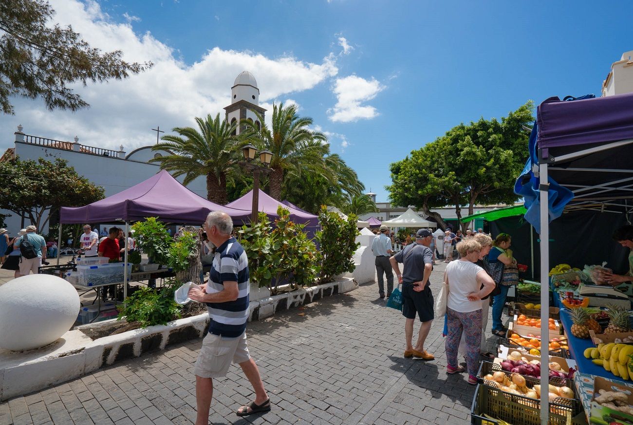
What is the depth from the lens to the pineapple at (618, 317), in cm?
311.1
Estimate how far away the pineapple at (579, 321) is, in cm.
334.8
